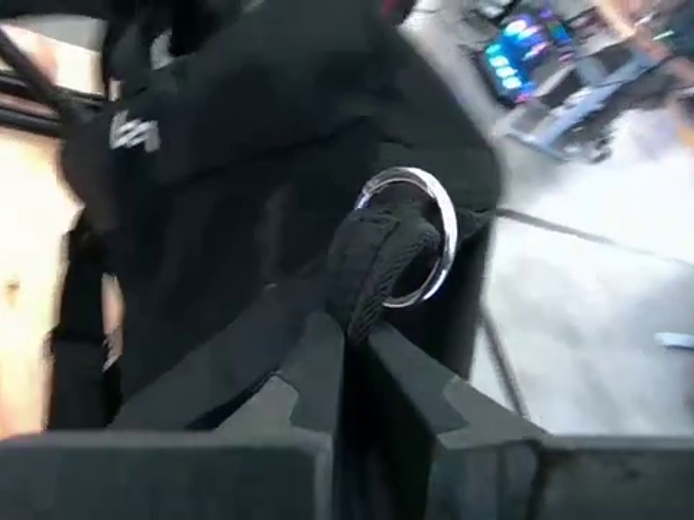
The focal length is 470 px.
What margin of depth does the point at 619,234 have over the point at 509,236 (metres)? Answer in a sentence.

The gap is 0.74 metres.

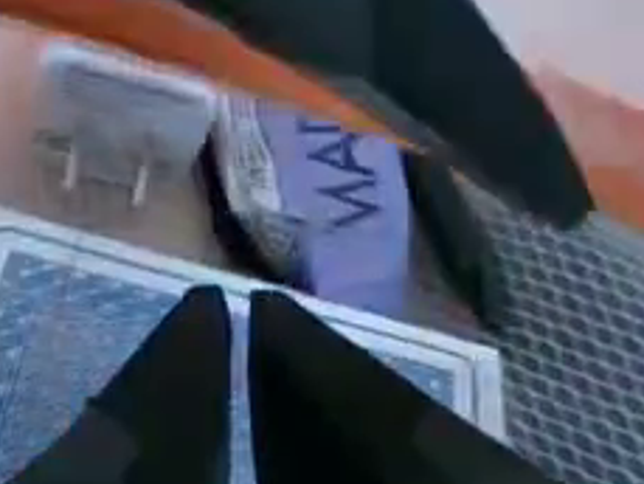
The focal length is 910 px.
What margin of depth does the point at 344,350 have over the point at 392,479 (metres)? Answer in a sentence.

The gap is 0.02 metres.

